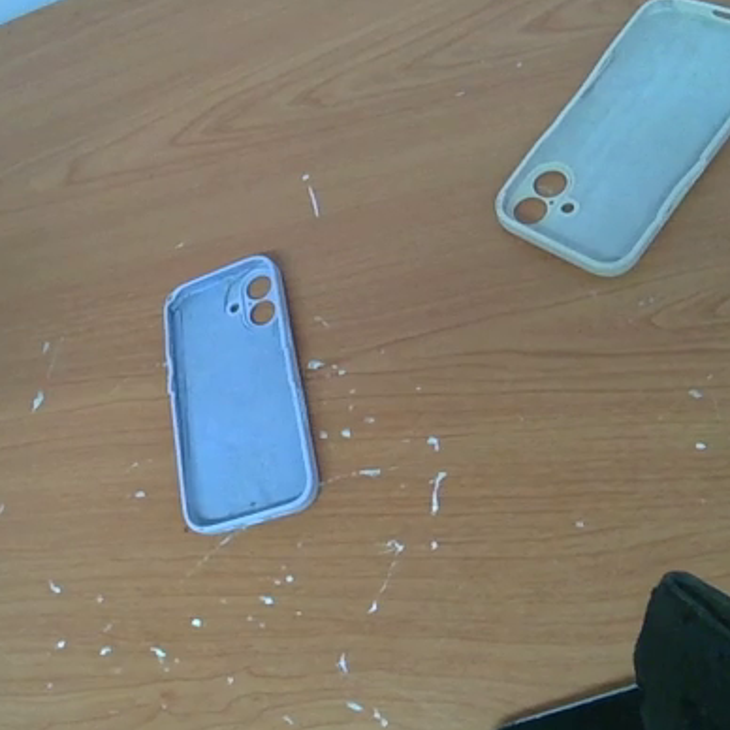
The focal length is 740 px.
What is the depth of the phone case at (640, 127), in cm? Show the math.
Physical size ≈ 15.5 cm
Endpoints: (549, 251), (729, 9)
Size in pixels = sqrt((729 - 549)^2 + (251 - 9)^2) = 302 px
Distance = focal length * physical size / size in pixels = 740 * 15.5 / 302 = 38.0 cm
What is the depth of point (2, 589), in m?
0.432
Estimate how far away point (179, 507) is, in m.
0.403
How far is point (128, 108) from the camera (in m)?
0.548
